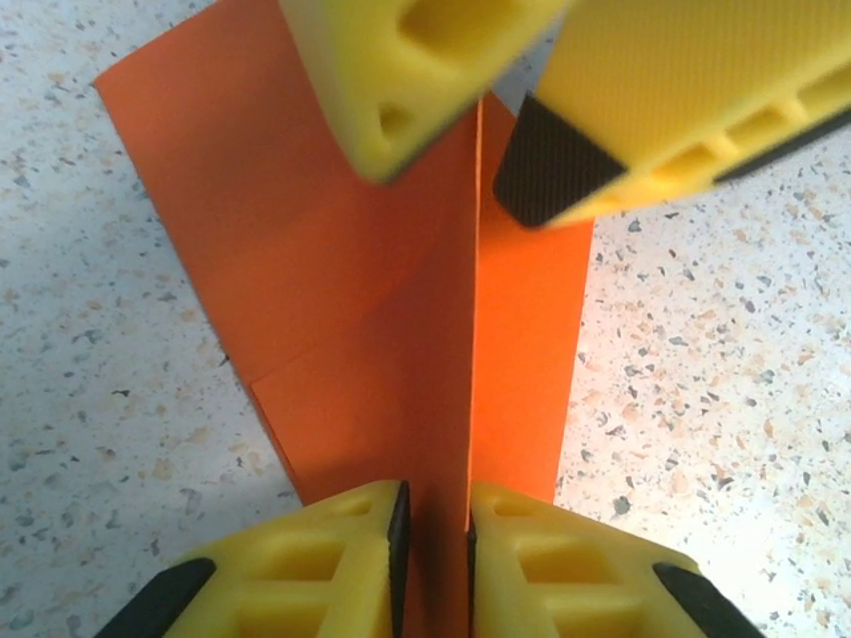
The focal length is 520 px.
[request] The gripper should point straight at the orange sheet near <353, 309>. How far must it move in each in-plane direction? Answer in a sentence.
[reply] To point right at the orange sheet near <353, 309>, I need to shift 0.7 inches left and 0.8 inches up.
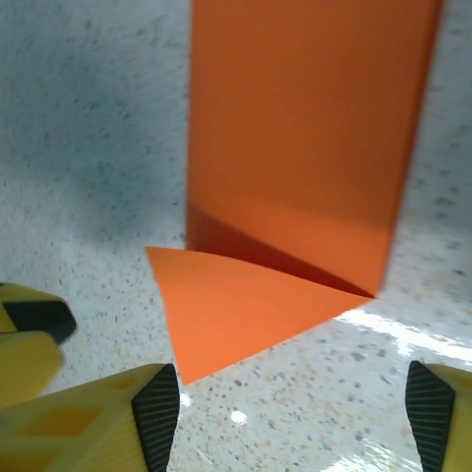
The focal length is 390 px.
[request] The gripper should point straight at the orange paper near <307, 88>. How far must it move in each in-plane direction? Answer in a sentence.
[reply] To point right at the orange paper near <307, 88>, I need to shift 0.2 inches right and 2.4 inches up.
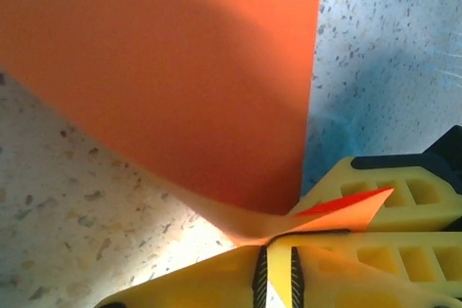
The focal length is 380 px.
[request] The gripper should point straight at the orange sheet near <153, 12>. How far must it move in each in-plane direction? Answer in a sentence.
[reply] To point right at the orange sheet near <153, 12>, I need to shift 1.0 inches left and 2.3 inches up.
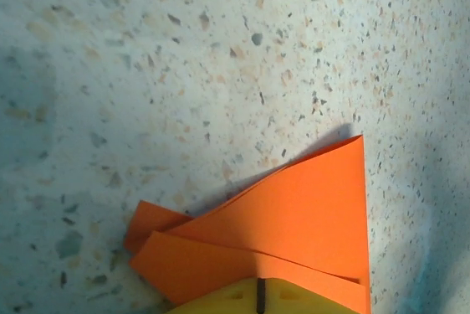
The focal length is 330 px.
[request] The gripper should point straight at the creased orange paper sheet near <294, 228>. How far must it move in each in-plane direction? Answer in a sentence.
[reply] To point right at the creased orange paper sheet, I need to shift 0.4 inches right and 0.5 inches up.
